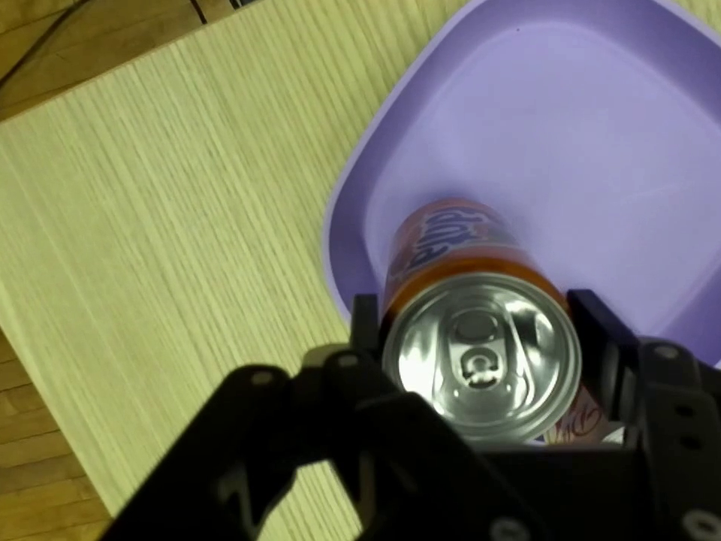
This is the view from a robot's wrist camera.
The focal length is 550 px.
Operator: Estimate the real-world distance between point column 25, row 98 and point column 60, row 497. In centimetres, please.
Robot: 83.5 cm
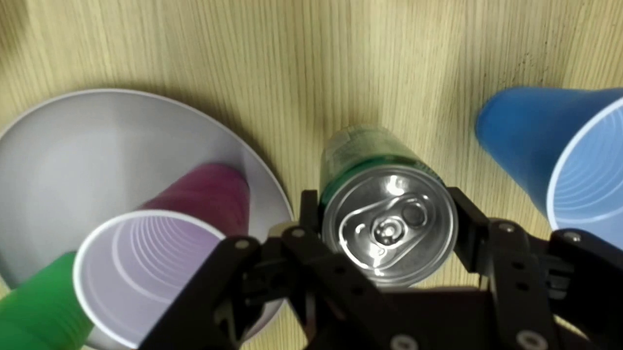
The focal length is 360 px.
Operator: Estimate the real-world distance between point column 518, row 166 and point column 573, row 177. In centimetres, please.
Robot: 6.4 cm
